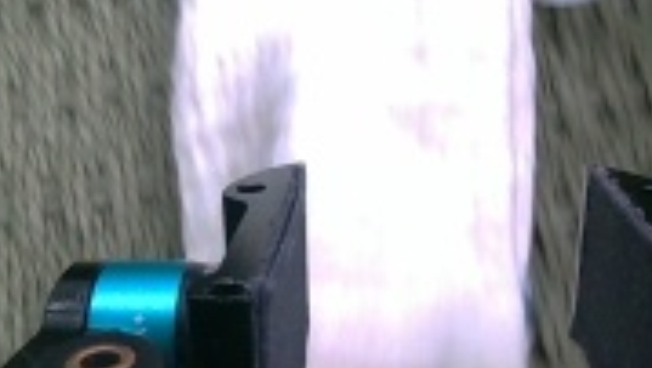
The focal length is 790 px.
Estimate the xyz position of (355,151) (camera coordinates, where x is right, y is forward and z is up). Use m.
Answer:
(0.007, 0.173, 0.007)

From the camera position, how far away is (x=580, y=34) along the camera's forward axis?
0.611 ft

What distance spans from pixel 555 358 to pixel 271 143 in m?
0.08

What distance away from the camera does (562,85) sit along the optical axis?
7.16 inches

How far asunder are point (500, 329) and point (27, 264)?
0.330 ft

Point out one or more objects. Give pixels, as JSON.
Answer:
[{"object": "cloth", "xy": [362, 85]}]

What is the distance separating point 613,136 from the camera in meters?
0.18

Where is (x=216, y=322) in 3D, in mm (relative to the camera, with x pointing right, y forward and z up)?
(-10, 76, -13)

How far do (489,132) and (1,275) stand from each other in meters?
0.11

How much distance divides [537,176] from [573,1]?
47 mm

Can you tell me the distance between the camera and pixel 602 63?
183 mm

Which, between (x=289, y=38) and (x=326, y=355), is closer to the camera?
(x=326, y=355)

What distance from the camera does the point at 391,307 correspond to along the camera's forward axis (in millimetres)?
164

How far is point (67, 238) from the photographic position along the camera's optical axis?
17.2cm

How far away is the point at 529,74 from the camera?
0.18 meters

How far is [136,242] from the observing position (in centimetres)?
17.2
